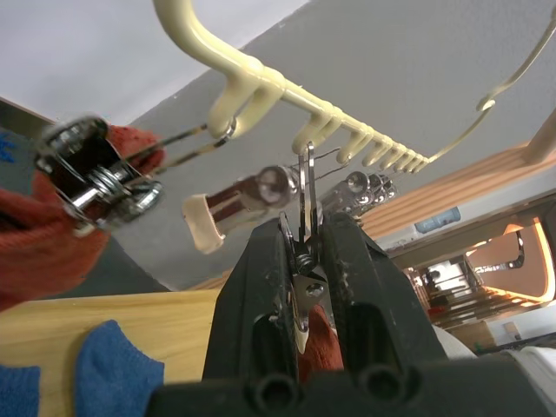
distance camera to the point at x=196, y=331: 37 centimetres
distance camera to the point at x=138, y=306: 32 centimetres
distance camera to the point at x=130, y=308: 31 centimetres
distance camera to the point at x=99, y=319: 28 centimetres
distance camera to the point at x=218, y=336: 6 centimetres
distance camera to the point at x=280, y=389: 5 centimetres
